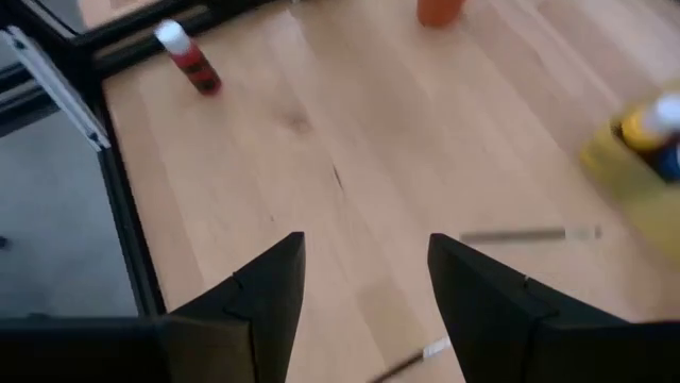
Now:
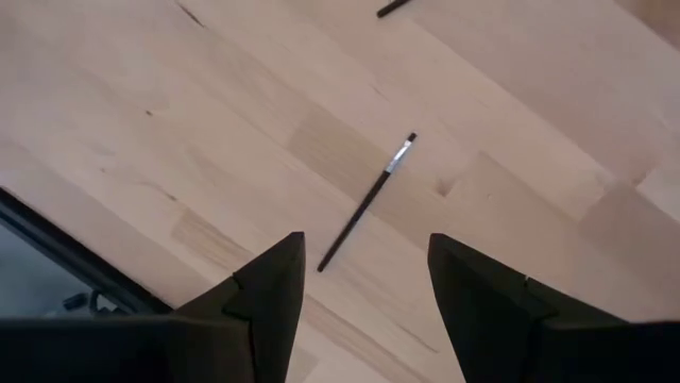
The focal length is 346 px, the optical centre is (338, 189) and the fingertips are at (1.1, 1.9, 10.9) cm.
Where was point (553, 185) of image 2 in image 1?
out of view
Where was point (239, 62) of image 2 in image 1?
[353, 223]
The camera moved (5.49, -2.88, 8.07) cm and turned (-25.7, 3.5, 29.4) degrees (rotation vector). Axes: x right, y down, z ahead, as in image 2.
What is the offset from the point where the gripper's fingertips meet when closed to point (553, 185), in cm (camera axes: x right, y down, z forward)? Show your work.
Same point in image 1: out of view, so can't triangulate
Depth by eye: about 27.7 cm
Right of the camera: about 17.4 cm
Down from the camera: about -0.3 cm
From the fingertips = (right, down, depth) - fingertips = (17.4, -0.3, 27.7) - (1.1, 1.9, 10.9) = (16.3, -2.2, 16.8) cm
Would closing now pinch that exact spot? no
